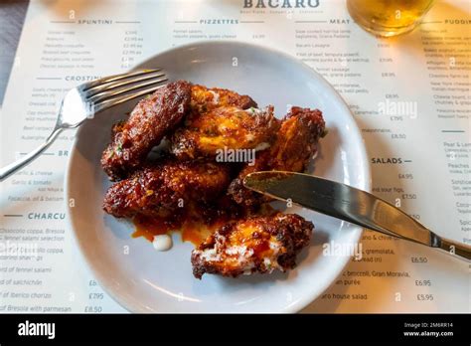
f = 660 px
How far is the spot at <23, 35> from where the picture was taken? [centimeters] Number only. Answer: 50.8
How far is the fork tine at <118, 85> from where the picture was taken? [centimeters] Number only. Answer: 45.0
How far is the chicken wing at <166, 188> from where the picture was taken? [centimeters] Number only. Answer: 41.4
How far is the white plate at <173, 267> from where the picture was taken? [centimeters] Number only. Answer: 41.5
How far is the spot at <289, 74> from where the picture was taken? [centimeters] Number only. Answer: 46.2
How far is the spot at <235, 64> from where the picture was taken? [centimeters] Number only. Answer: 47.3
